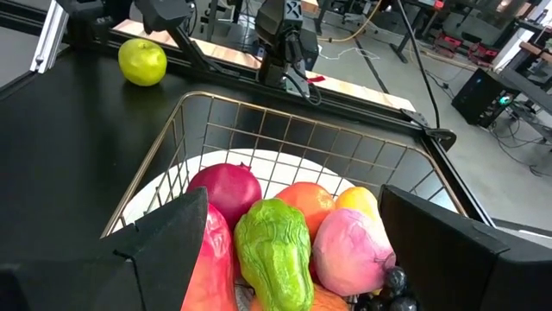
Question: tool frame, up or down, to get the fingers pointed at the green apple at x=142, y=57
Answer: up

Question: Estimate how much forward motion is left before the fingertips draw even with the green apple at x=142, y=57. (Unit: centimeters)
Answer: 37.2 centimeters

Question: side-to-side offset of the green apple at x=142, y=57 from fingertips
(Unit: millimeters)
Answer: left by 220 millimeters

